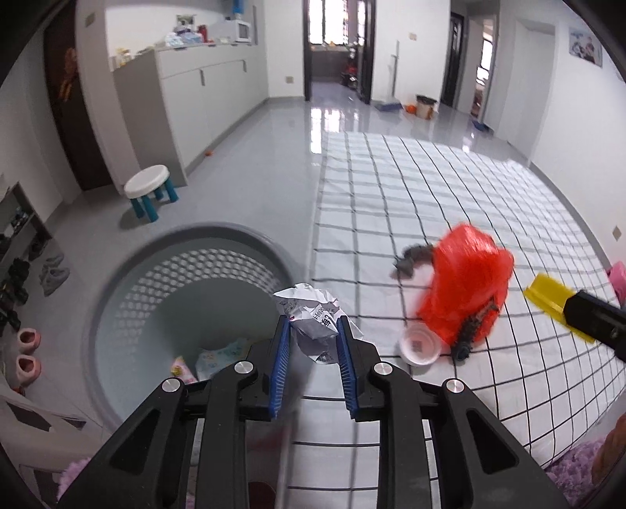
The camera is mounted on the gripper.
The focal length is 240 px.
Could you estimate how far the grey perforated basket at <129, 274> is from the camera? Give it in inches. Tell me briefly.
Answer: Roughly 9.5 inches from the viewpoint.
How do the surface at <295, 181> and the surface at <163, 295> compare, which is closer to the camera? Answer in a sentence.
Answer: Pretty sure it's the surface at <163, 295>.
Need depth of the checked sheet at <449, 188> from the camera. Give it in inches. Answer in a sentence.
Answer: Its depth is about 14.9 inches.
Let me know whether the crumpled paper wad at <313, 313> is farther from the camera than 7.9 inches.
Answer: no
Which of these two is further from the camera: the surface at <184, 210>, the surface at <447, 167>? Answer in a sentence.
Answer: It's the surface at <184, 210>.
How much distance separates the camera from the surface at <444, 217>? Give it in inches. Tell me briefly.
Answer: 12.5 inches, roughly.
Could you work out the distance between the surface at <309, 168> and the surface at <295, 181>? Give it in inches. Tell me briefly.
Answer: roughly 6.7 inches
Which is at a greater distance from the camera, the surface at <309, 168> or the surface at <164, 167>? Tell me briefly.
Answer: the surface at <309, 168>
